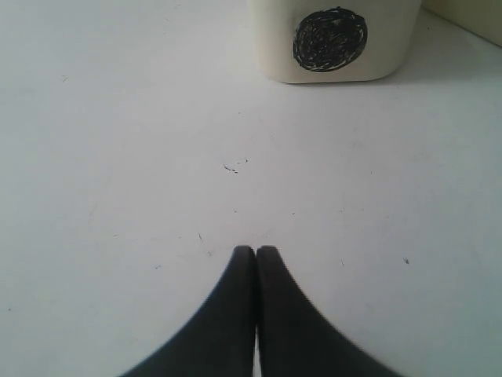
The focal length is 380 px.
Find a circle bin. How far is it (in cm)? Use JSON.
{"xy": [333, 47], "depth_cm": 31.7}
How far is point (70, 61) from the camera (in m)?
0.438
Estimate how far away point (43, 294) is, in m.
0.265
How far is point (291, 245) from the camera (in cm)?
27.2
